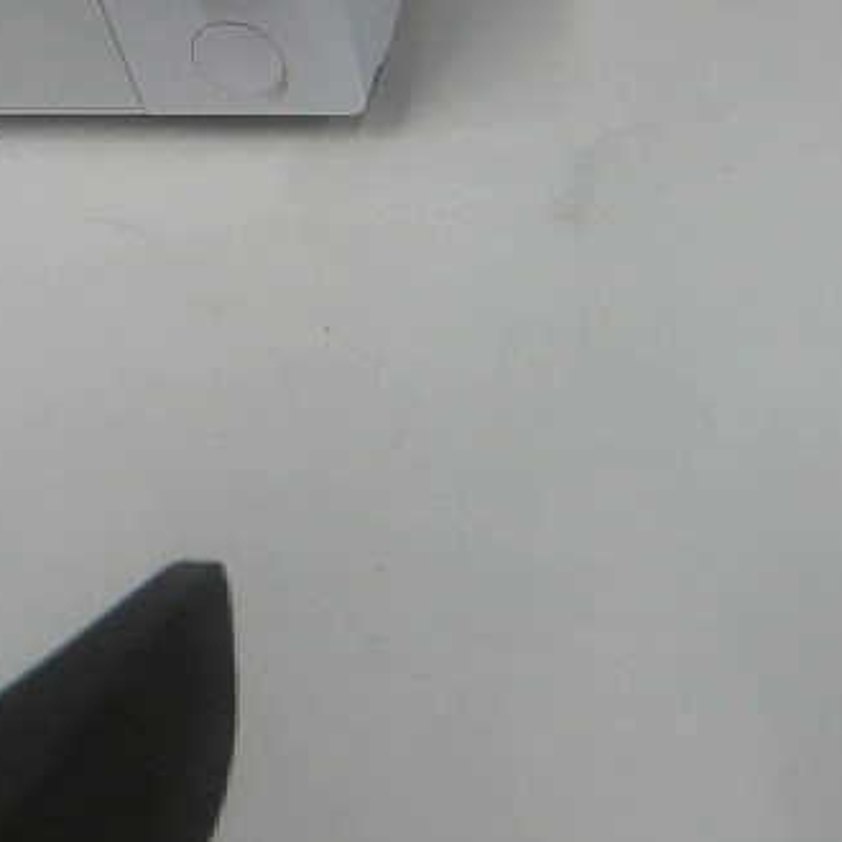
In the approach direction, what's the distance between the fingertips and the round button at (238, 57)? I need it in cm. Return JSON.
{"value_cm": 41.0}
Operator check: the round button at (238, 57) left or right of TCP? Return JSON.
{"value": "left"}
